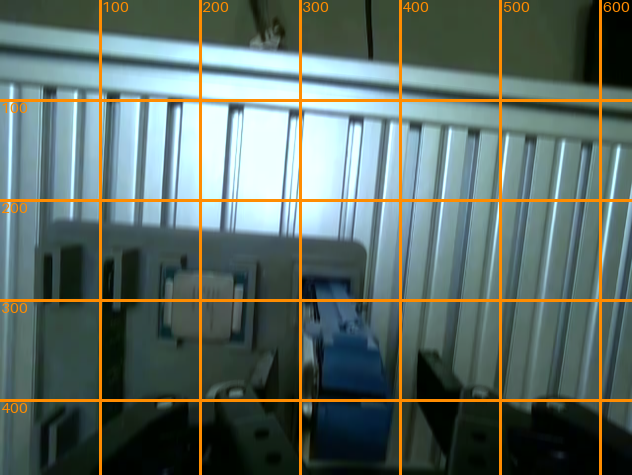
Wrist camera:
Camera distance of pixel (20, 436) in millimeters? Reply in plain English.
The camera depth at pixel (20, 436) is 263 mm.

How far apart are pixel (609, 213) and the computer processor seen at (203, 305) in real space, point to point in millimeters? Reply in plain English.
Taking depth into account, pixel (609, 213) and the computer processor seen at (203, 305) are 281 mm apart.

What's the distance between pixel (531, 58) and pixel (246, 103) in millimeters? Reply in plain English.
From pixel (531, 58) to pixel (246, 103) it is 1055 mm.

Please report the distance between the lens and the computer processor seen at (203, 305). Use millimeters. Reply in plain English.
The distance from the camera to the computer processor seen at (203, 305) is 238 mm.

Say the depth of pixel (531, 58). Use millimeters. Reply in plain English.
Relative to the camera, pixel (531, 58) sits at a depth of 1014 mm.

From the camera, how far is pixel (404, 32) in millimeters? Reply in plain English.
The camera is separated from pixel (404, 32) by 995 mm.

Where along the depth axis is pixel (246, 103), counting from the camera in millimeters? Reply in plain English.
The distance from the camera to pixel (246, 103) is 249 mm.

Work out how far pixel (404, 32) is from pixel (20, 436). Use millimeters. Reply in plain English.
distance from pixel (404, 32) to pixel (20, 436) is roughly 1079 mm

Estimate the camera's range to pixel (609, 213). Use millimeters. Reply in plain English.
Pixel (609, 213) is at a depth of 269 mm.

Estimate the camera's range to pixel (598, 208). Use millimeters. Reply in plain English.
Pixel (598, 208) sits 268 mm from the camera.

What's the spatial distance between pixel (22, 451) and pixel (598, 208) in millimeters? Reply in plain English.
From pixel (22, 451) to pixel (598, 208) it is 430 mm.

